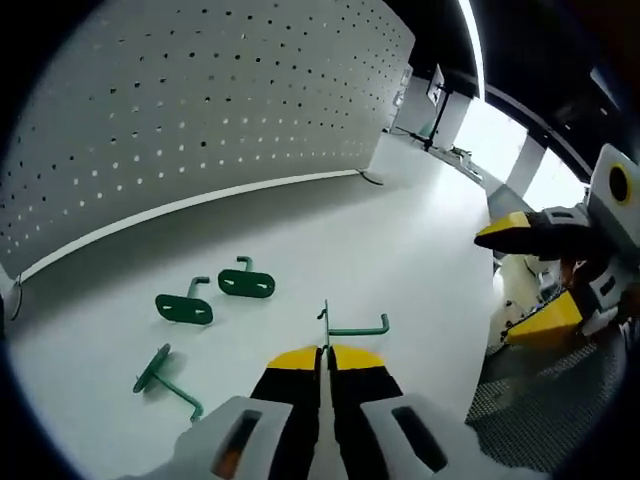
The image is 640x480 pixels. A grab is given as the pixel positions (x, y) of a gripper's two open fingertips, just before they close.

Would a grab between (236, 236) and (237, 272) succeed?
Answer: No

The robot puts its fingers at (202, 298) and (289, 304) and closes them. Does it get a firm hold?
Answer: No

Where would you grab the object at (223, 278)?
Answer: [[210, 283], [283, 291]]

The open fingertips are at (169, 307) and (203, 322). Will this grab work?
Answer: No

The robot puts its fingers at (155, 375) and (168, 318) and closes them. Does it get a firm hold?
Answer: No

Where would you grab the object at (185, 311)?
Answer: [[179, 293], [194, 339]]

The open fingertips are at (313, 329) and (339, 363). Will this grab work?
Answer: No

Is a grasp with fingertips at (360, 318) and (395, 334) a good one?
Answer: Yes

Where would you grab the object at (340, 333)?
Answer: [[353, 317], [373, 351]]

